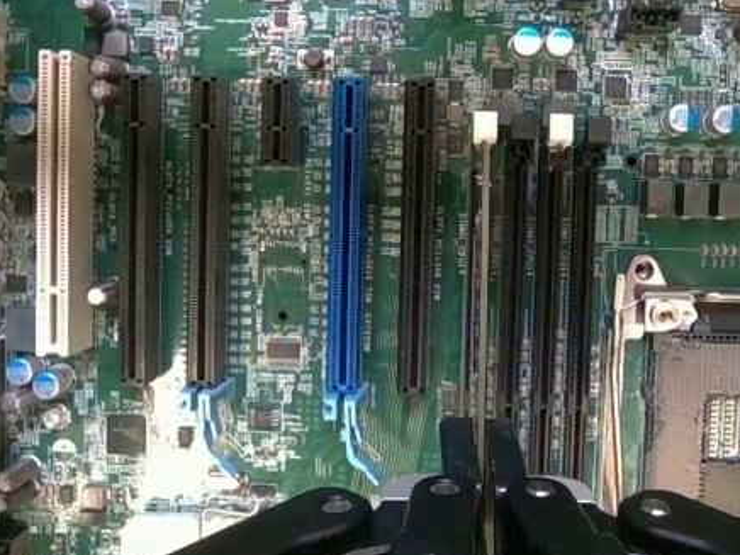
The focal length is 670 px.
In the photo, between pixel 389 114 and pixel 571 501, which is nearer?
pixel 571 501

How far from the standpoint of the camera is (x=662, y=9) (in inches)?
6.94

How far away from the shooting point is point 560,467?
199 mm

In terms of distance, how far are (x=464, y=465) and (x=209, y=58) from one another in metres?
0.142

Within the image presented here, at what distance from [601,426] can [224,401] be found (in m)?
0.114

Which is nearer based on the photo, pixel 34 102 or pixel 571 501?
pixel 571 501

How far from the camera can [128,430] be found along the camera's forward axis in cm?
21.3

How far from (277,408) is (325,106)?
92mm

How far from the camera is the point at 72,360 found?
21.3 cm

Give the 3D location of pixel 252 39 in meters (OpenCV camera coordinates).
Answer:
(-0.035, -0.071, 0.198)

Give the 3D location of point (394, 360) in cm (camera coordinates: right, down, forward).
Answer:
(0.8, 2.5, 20.4)

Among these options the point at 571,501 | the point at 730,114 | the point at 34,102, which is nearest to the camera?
the point at 571,501

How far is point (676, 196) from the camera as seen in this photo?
0.616 ft

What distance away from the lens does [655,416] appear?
0.642 feet

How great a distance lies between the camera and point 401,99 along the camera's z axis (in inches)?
7.71

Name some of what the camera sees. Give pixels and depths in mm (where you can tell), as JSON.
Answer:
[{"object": "ram", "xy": [482, 313]}, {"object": "empty processor socket", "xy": [728, 414], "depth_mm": 194}, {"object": "white slot clip", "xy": [484, 128], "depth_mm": 176}]

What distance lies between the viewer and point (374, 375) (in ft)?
0.673

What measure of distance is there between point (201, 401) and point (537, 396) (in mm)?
97
